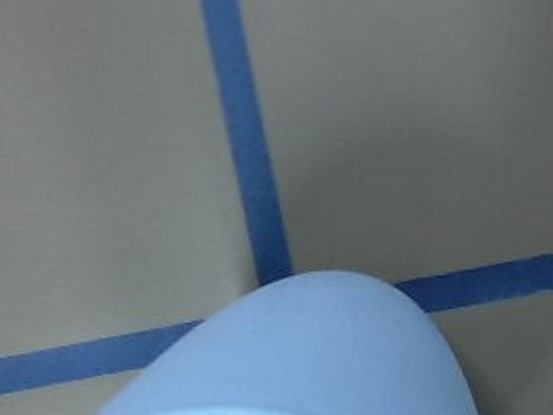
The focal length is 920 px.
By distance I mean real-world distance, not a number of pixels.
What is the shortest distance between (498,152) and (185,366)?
11.3 centimetres

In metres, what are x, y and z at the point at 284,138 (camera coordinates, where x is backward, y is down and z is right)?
(-0.249, -0.018, 0.002)

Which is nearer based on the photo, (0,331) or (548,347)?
(548,347)

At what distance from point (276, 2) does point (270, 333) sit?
105 millimetres

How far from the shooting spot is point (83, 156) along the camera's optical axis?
261 mm

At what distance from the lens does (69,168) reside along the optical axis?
0.861 ft

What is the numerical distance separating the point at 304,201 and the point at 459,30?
0.06 metres

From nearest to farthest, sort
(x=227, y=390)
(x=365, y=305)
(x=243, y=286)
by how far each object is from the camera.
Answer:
(x=227, y=390) < (x=365, y=305) < (x=243, y=286)

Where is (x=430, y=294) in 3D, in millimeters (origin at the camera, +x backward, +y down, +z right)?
(-246, 23, 41)

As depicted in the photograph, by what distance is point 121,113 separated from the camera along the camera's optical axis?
25.7 cm

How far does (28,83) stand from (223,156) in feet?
0.18

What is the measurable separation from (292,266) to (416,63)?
2.53 inches

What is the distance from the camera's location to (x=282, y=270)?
25.5 cm

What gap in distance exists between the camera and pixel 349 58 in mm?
242

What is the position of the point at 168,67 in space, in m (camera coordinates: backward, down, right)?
(-0.252, -0.037, -0.028)

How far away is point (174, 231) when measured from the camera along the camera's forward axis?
0.850 feet

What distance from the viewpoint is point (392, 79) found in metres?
0.24

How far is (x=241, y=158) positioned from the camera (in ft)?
0.83

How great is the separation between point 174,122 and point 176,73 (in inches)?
0.51

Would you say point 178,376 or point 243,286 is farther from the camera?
point 243,286

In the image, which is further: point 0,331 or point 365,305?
point 0,331

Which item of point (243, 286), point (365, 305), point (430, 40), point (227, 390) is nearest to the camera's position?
point (227, 390)

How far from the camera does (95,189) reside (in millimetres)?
262
